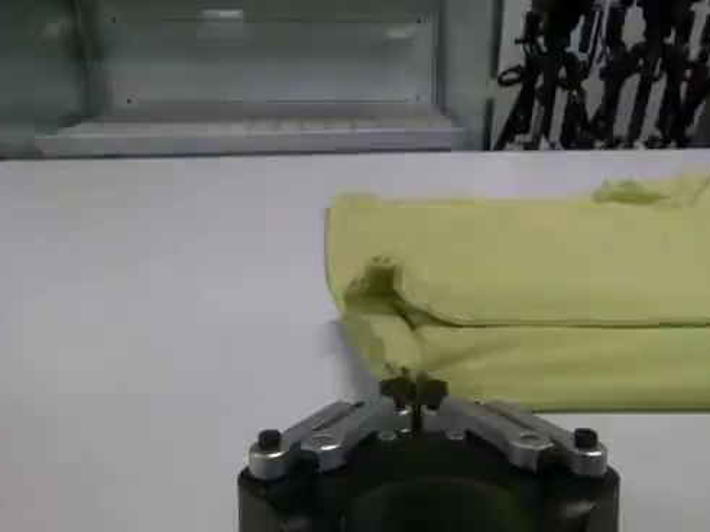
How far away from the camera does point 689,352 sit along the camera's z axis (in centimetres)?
24.3

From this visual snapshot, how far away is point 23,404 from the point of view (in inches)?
9.55

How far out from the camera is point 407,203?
1.454 ft

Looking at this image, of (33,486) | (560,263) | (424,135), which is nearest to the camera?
(33,486)

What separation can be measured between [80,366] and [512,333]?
23.7 centimetres

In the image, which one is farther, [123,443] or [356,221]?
[356,221]

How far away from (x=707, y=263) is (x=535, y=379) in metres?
0.20

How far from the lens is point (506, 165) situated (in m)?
0.58

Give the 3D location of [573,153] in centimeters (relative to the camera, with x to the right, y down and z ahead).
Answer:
(29.3, -15.0, 62.4)

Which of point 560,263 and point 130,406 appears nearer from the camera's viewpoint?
point 130,406

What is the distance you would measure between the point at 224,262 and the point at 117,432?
0.17 meters

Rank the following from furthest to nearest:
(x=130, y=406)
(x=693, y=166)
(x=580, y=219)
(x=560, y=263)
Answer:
(x=693, y=166) > (x=580, y=219) > (x=560, y=263) > (x=130, y=406)

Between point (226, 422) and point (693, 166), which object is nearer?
point (226, 422)

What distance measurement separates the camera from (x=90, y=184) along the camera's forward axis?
53.3cm

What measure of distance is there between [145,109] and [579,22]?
1085 mm

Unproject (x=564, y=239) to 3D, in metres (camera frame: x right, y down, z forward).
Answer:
(0.166, -0.021, 0.368)

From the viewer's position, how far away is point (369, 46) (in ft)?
4.34

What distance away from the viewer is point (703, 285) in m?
0.29

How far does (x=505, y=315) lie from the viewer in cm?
28.0

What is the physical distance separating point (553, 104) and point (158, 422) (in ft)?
3.81

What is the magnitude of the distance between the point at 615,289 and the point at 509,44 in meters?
1.23

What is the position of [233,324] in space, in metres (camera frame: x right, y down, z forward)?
(-0.075, 0.037, 0.302)

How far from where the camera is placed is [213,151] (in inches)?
41.00
